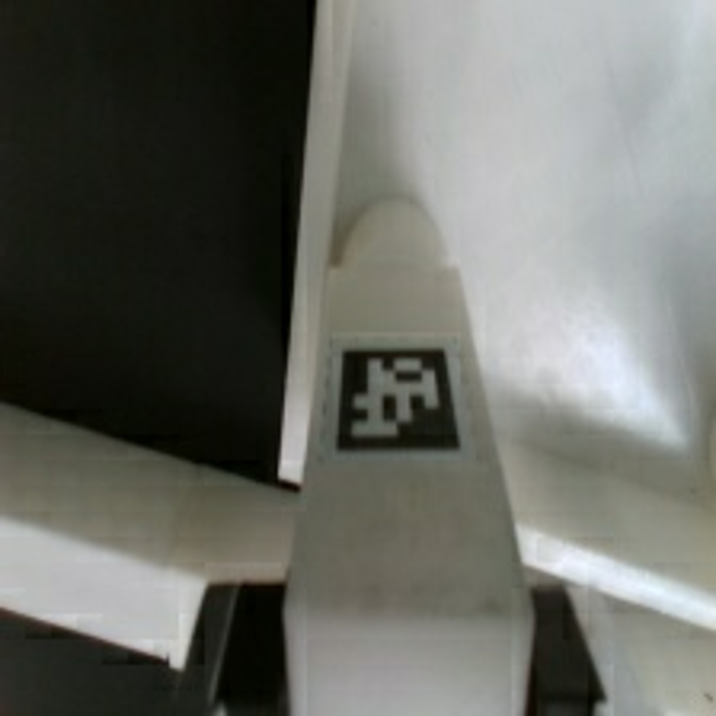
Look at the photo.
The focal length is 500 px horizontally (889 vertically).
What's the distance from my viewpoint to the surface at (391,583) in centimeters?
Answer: 6.5 cm
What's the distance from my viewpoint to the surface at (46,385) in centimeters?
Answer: 16.6 cm
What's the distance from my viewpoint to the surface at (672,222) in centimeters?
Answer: 14.0 cm
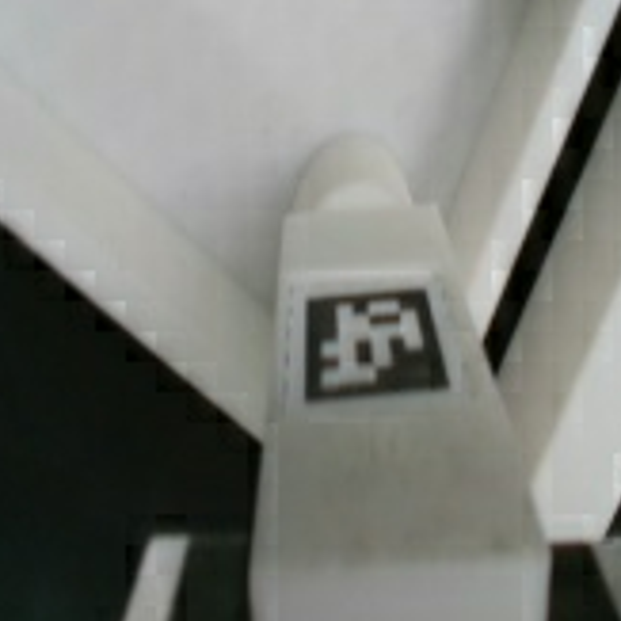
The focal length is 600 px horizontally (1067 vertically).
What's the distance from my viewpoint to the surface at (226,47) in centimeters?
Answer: 14.2 cm
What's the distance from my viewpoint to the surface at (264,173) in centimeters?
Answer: 14.8 cm
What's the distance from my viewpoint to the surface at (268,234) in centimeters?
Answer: 15.2 cm
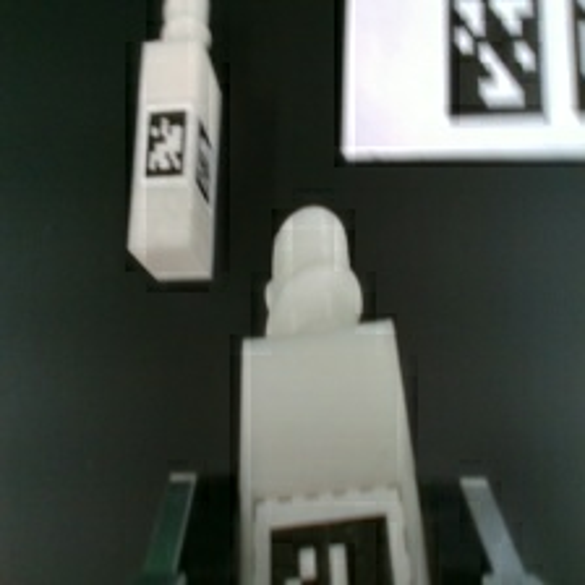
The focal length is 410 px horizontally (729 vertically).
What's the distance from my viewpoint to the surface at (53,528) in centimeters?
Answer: 20.9 cm
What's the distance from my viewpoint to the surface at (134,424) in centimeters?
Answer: 21.1 cm
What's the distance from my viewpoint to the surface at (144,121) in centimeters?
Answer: 20.0 cm
